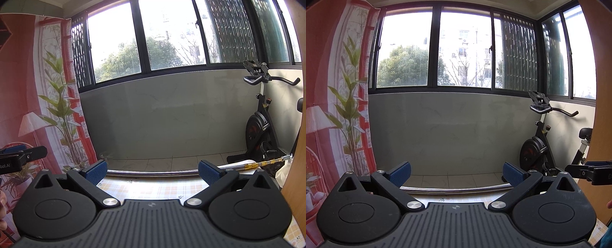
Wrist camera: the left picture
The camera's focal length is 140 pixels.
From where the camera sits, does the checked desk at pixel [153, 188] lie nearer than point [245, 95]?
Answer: Yep.
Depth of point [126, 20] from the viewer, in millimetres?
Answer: 1479 mm.
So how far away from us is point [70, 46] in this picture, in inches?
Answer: 37.1 in.
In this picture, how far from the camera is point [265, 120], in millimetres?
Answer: 926 mm.
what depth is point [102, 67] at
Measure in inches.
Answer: 68.9 in.
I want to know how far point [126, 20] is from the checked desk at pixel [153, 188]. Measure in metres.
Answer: 1.916 m.
